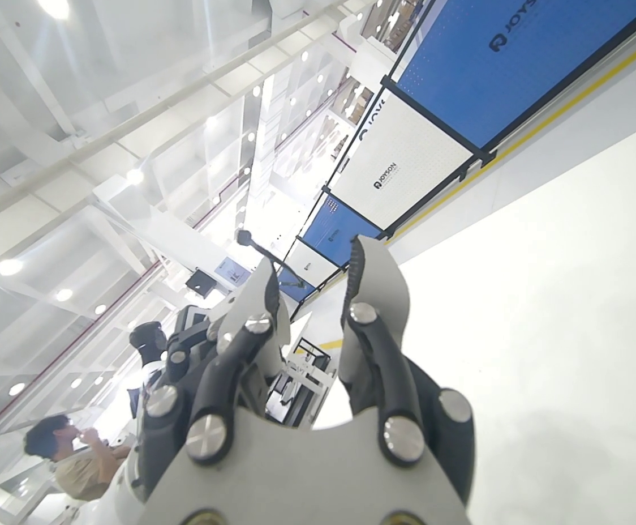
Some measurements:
Q: Out of point column 72, row 134 and point column 32, row 211, which one is the farther away?
A: point column 72, row 134
Q: Distance from camera to point column 567, row 415: does it exceed 0.27ft?
A: Yes
Q: Could you estimate how far point column 213, row 134 is from the camera? Measure in feet.
A: 13.6
